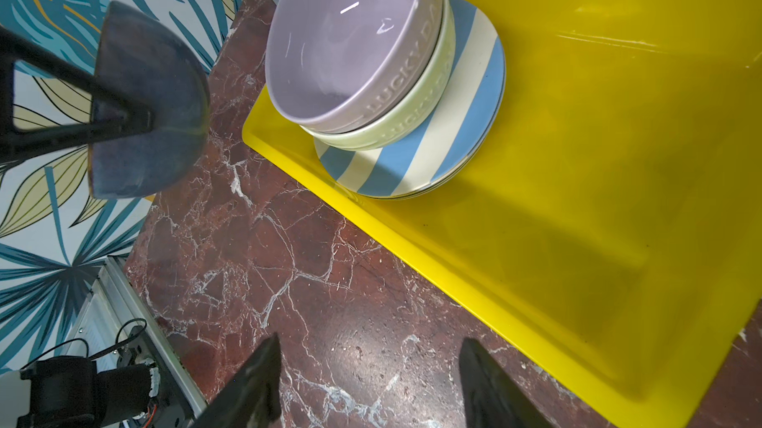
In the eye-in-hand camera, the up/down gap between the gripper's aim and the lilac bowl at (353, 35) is 8.9 centimeters up.
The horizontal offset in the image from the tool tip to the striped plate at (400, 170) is 3.5 centimeters right.
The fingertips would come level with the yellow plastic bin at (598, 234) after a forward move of 11.5 centimeters.
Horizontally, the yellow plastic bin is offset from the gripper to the right.
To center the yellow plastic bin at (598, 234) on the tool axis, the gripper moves 18.0 centimeters right and 3.8 centimeters down.
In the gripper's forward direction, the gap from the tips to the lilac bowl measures 22.9 centimeters.
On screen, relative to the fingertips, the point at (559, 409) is lower.
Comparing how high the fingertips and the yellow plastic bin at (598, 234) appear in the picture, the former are lower.
